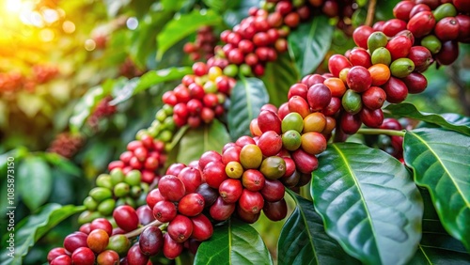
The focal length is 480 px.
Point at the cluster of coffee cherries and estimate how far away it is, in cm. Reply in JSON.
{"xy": [182, 208], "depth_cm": 25.2}
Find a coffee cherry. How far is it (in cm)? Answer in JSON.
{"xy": [150, 241], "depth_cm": 25.4}
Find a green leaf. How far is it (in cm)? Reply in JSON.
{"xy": [183, 28], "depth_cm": 43.4}
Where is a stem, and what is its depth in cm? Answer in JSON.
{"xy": [382, 132], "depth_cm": 30.0}
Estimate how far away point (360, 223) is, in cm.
22.7
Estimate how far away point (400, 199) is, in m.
0.233
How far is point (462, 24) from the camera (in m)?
0.298
